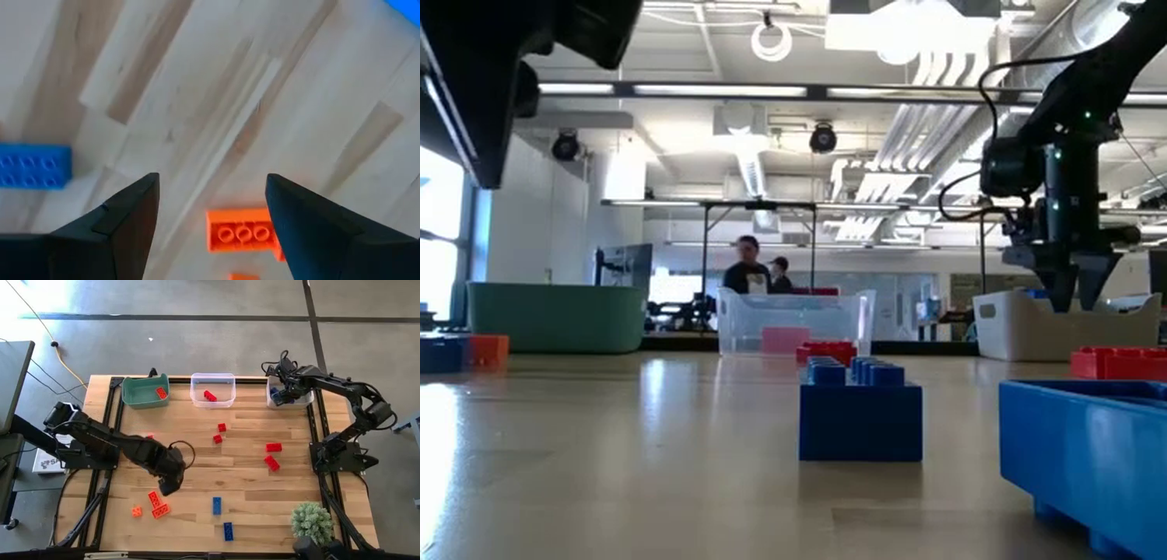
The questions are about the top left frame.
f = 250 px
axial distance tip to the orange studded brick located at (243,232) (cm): 9.7
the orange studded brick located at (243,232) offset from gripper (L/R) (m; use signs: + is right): +0.036
